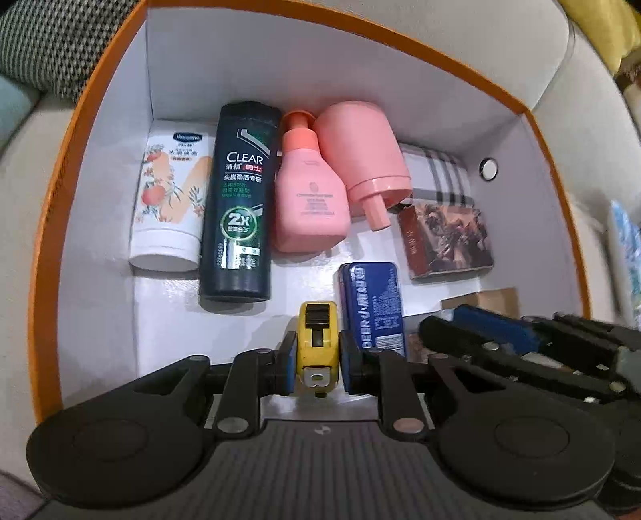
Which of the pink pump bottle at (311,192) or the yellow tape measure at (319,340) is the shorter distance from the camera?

the yellow tape measure

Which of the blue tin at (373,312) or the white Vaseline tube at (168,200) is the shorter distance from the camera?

the white Vaseline tube

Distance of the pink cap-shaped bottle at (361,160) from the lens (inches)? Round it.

7 in

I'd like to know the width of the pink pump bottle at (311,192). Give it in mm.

40 mm

